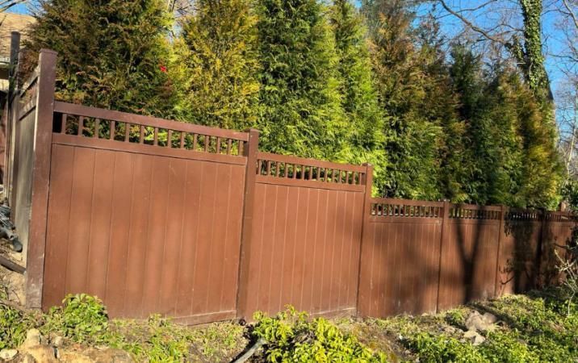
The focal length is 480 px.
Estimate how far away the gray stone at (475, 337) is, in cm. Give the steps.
Edges: (465, 331), (482, 343)
Real size ≈ 25.1 cm
Size in the image = √((482 - 465)² + (343 - 331)²) = 21 px
Distance from the camera = focal length × real size / size in the image = 480 × 25.1 / 21 = 573.7 cm
